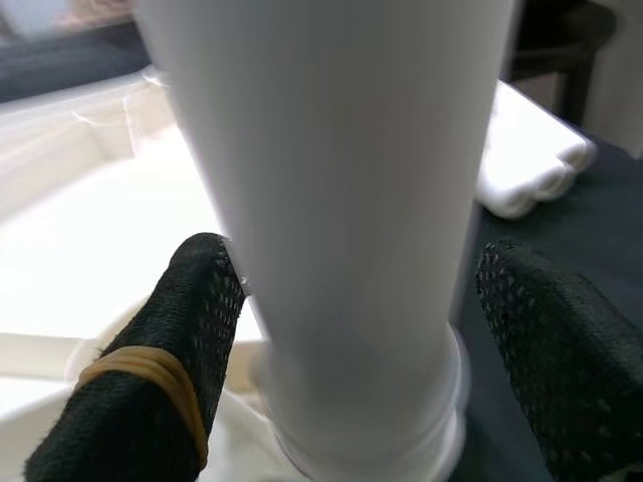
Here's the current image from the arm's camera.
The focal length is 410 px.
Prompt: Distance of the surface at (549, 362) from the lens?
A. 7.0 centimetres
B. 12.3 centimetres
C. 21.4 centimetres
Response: A.

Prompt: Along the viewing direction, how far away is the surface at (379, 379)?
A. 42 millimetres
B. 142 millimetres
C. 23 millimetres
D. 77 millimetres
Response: D.

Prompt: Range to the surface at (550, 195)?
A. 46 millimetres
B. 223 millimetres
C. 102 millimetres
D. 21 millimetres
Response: B.

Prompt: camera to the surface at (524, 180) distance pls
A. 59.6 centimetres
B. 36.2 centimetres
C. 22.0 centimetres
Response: C.

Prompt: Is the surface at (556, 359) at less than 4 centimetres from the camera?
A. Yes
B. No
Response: B.

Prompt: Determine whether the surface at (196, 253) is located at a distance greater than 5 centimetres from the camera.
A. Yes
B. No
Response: A.

